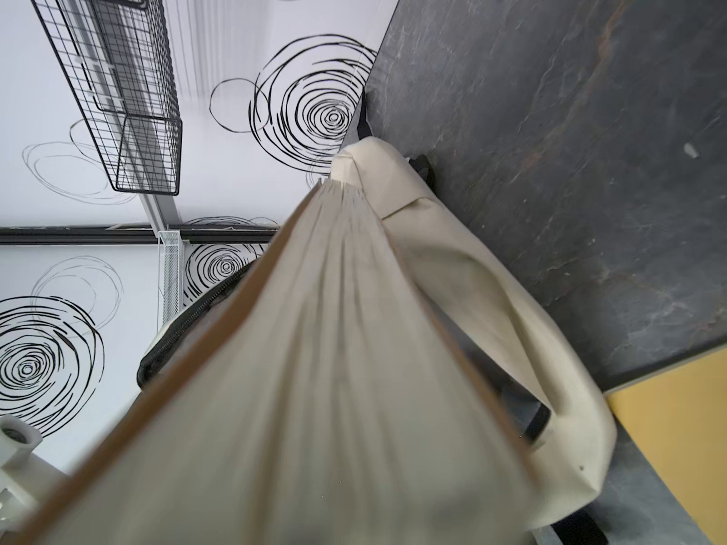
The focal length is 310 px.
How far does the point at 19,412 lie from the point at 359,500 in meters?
0.936

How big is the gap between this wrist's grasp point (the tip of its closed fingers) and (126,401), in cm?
84.7

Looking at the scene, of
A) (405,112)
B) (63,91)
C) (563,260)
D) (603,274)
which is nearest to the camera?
(603,274)

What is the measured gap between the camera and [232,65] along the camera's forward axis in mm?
510

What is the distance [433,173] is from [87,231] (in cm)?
91.4

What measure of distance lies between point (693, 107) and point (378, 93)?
1.305ft

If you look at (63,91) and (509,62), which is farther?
(63,91)

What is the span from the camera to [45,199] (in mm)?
650

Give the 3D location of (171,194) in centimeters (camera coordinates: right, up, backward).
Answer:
(-30.7, 11.6, -46.0)

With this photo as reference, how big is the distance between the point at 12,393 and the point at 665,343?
1.058 m

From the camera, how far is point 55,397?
0.634 meters

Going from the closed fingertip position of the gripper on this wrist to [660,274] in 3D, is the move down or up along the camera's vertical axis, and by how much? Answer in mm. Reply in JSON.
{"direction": "up", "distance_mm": 49}

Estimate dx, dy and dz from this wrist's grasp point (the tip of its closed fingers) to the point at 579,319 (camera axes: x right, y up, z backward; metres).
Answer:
(0.161, 0.018, -0.138)

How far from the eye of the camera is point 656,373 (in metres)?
0.192

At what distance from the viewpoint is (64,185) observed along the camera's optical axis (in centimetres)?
63.2

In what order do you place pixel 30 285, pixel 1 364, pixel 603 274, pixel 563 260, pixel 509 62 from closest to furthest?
pixel 603 274 → pixel 563 260 → pixel 509 62 → pixel 1 364 → pixel 30 285

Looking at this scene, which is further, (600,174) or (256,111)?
(256,111)

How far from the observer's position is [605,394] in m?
0.214

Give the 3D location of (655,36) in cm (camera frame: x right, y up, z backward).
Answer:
(16.9, 12.8, -19.1)

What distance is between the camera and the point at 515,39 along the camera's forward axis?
27.1 centimetres

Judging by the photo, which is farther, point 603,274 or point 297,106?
point 297,106

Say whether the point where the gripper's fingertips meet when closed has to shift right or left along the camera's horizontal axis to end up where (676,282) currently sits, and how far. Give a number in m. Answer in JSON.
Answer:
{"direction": "right", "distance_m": 0.182}

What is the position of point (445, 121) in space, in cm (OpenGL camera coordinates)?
(9.1, 16.0, -35.5)

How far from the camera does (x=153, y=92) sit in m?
0.485

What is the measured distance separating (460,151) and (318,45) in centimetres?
34.9

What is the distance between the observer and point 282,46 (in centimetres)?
50.3

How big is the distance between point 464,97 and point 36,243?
102.7cm
